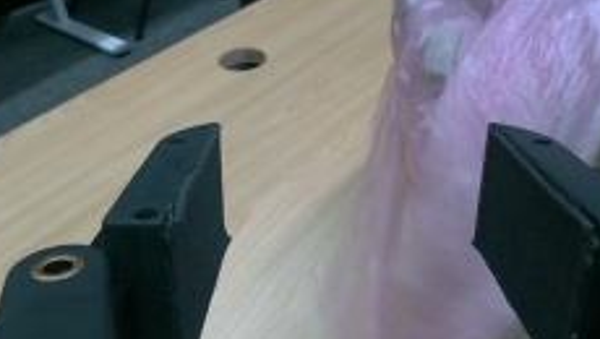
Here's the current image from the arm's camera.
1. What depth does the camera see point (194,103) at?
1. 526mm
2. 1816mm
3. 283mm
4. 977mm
1
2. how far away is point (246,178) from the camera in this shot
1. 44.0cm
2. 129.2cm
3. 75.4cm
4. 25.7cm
1
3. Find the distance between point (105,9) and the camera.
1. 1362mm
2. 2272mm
2
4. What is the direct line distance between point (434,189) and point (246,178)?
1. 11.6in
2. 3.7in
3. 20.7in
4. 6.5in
1
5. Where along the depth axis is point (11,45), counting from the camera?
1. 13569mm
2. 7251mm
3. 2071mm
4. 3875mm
3
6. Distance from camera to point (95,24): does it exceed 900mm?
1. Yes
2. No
1
